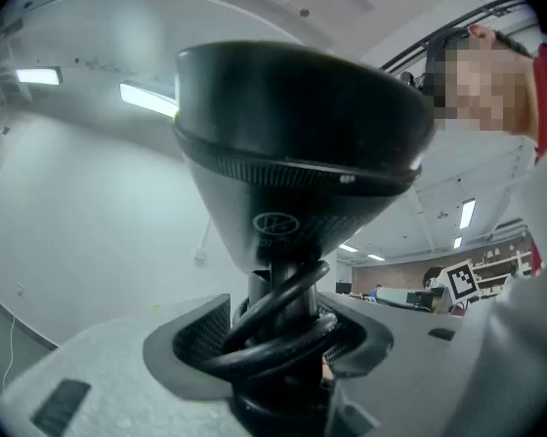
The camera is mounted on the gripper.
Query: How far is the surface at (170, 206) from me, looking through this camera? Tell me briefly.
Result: The range from the camera to the surface at (170, 206) is 117.0 centimetres.
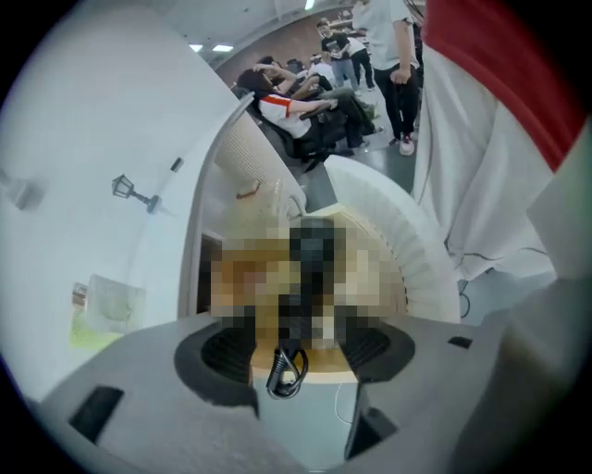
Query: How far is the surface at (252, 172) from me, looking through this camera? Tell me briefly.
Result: The range from the camera to the surface at (252, 172) is 66.0 centimetres.
